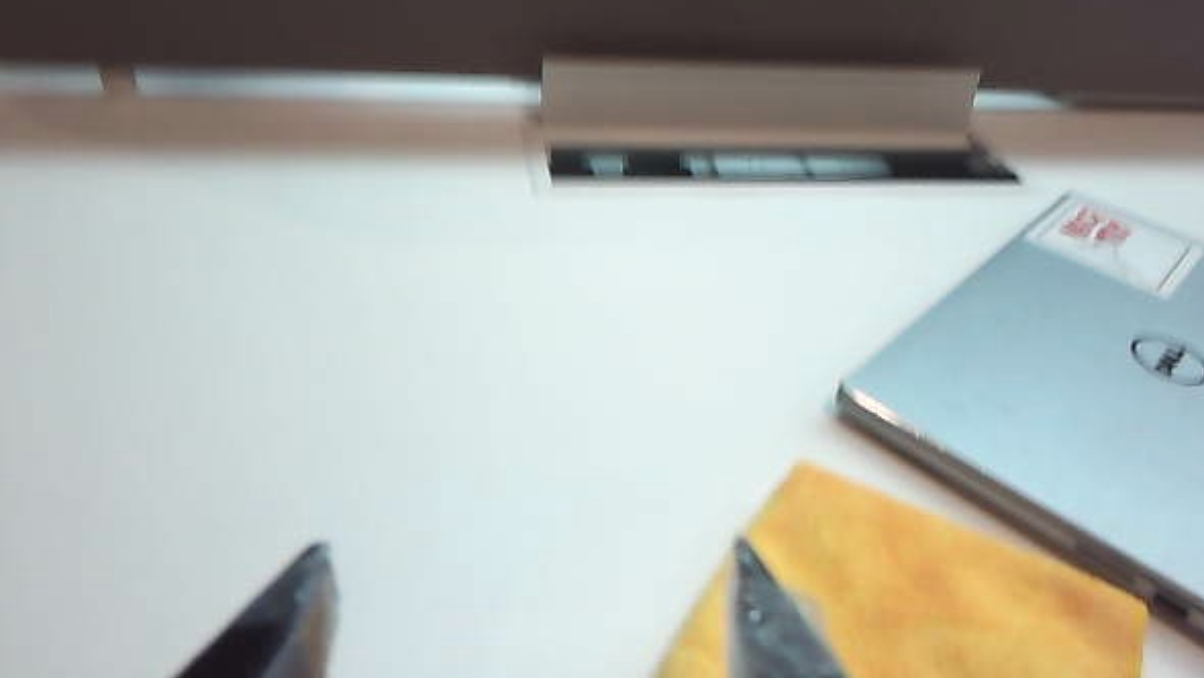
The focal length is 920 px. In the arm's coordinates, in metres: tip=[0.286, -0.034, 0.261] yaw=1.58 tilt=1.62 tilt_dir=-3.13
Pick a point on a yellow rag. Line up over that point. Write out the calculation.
Yellow rag: at (931, 595)
Spot straight below the gripper: below the image
Error right in the image ≈ 0.145 m
Error up in the image ≈ 0.192 m
Image right, in the arm's axes = (cos(yaw), sin(yaw)) = (cos(1.58), sin(1.58)) = (-0.009, 1.000)
Image up, in the arm's axes = (-sin(yaw), cos(yaw)) = (-1.000, -0.009)
Move = error right × image right + error up × image up = 0.145 × (-0.009, 1.000) + 0.192 × (-1.000, -0.009) = (-0.193, 0.143) m
Goal = tip + move = (0.286, -0.034) + (-0.193, 0.143) = (0.093, 0.109) m
Length of the move = √((-0.193)² + 0.143²) = 0.240 m
Lined up already (within 0.02 m)? 0.240 ≥ 0.02, so no
